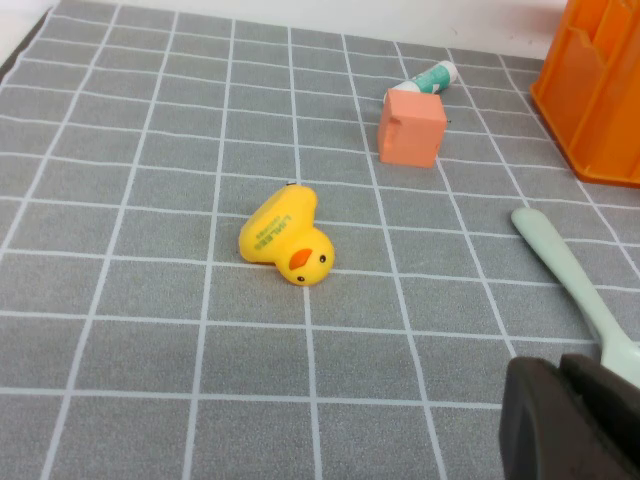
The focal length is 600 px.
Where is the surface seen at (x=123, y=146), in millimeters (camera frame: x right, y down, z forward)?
(-120, -64, 378)

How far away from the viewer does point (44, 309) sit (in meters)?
0.273

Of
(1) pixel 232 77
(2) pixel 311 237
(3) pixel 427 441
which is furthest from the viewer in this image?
(1) pixel 232 77

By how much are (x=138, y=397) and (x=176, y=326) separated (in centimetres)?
4.0

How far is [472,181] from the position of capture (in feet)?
1.339

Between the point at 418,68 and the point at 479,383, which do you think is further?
the point at 418,68

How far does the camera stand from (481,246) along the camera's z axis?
355mm

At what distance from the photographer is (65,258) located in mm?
298

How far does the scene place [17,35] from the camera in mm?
497

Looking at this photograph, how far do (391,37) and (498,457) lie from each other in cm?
43.3

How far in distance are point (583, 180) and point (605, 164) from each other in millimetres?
17

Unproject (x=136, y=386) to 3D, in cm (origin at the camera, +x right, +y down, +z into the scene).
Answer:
(-7.3, 5.7, 24.9)

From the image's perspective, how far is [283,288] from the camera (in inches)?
11.98

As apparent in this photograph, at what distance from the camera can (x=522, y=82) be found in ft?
1.792

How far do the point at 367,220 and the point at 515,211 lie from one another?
0.328ft

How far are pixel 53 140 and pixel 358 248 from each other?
0.651ft

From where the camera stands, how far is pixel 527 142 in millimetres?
462

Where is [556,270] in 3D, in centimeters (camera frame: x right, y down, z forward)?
(13.7, 1.3, 34.7)

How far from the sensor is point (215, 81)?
462mm

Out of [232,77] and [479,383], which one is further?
[232,77]

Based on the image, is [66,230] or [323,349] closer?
[323,349]

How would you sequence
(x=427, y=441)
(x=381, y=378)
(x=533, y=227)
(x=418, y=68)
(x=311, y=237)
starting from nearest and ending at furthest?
(x=427, y=441) < (x=381, y=378) < (x=311, y=237) < (x=533, y=227) < (x=418, y=68)

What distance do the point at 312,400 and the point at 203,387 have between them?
4.6 centimetres
